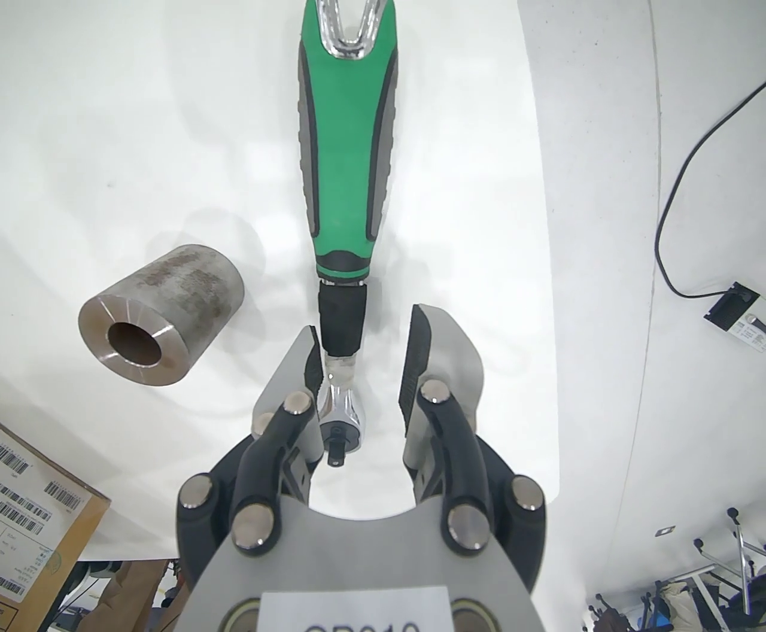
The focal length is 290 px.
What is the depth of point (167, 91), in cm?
9.5
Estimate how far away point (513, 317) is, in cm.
14.7
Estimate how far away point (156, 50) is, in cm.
8.8
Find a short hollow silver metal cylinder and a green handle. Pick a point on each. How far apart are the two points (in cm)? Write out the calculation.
Short hollow silver metal cylinder: at (150, 325), depth ≈ 9.1 cm
Green handle: at (347, 97), depth ≈ 7.6 cm
Offset in the image plane ≈ 9.0 cm
Depth offset = 9.1 − 7.6 = 1.5 cm
Distance = √(offset in the image plane² + depth offset²) = √(9.0² + 1.5²) = 9.1 cm
